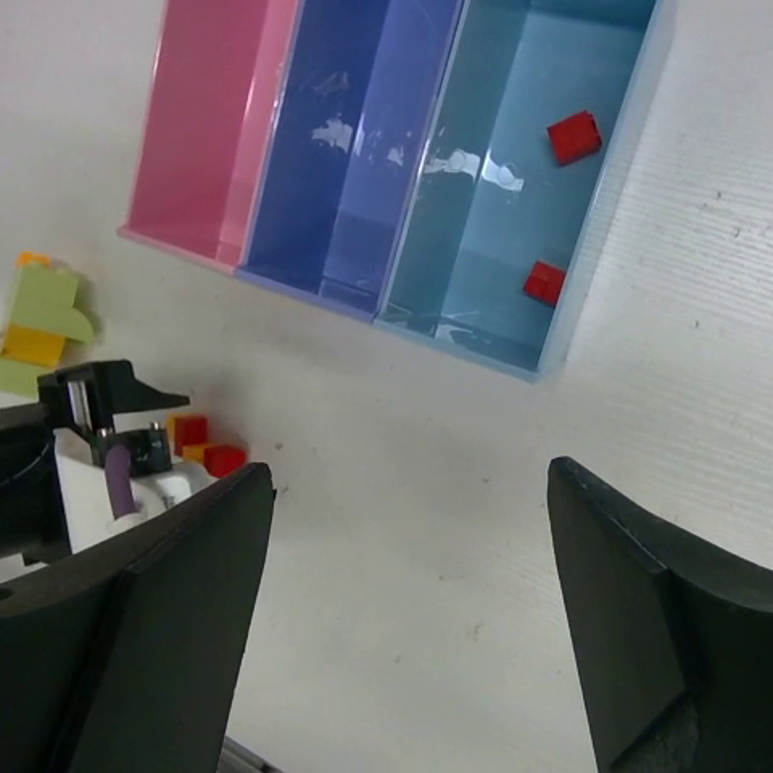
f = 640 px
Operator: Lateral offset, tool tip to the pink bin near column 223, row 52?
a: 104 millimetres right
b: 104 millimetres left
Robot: b
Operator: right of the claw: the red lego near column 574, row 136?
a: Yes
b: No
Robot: a
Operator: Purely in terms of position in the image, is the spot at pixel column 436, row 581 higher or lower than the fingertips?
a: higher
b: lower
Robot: b
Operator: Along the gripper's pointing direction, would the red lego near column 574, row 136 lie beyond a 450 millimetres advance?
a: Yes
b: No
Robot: b
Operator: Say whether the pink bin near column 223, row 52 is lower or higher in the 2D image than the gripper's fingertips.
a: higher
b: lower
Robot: a
